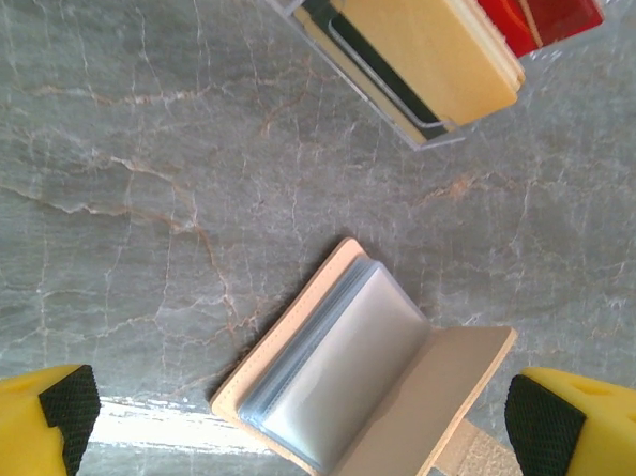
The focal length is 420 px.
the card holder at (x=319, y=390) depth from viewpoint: 209 millimeters
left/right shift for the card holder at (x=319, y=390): Right: 9 millimeters
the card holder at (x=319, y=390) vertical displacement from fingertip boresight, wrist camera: Down: 90 millimeters
